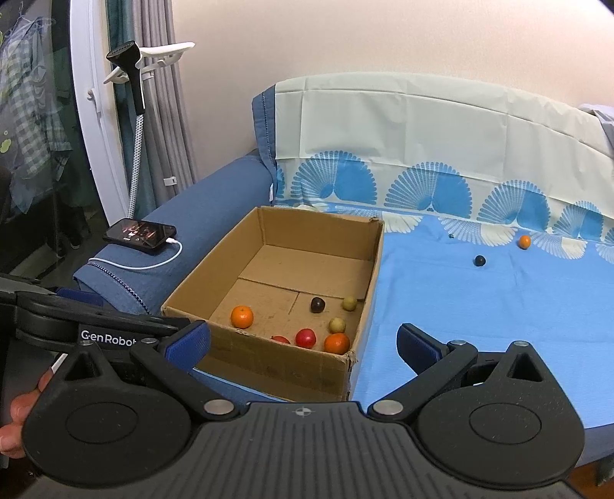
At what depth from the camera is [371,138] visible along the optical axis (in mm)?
760

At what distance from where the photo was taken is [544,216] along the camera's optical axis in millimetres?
661

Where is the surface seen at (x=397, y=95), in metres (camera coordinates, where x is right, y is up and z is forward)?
(0.263, 0.457, 0.690)

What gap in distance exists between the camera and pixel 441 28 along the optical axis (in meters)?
0.632

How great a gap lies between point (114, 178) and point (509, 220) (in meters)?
1.494

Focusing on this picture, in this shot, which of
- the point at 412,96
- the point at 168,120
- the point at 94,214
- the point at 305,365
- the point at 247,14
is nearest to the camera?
the point at 305,365

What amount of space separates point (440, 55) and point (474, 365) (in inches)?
39.40

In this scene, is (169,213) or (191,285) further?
(169,213)

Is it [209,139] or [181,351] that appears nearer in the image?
[181,351]

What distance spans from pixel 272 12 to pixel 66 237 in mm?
2066

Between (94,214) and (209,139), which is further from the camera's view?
(94,214)

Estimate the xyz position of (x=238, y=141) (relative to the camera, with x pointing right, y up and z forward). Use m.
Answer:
(-0.264, 0.468, 1.078)

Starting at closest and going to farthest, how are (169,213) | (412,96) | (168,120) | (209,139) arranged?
(169,213) → (412,96) → (168,120) → (209,139)

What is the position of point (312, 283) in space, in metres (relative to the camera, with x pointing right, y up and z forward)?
(0.016, -0.053, 0.559)

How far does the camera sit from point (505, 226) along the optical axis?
71.3cm

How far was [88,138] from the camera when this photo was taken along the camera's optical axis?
855 mm

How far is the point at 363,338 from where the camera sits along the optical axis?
0.360 meters

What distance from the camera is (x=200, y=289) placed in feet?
1.514

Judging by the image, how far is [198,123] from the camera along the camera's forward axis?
107.8cm

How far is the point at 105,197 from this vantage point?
1.006m

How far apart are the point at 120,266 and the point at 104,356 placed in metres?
0.409

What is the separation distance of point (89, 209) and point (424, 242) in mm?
2112

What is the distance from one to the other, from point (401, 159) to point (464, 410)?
0.812m
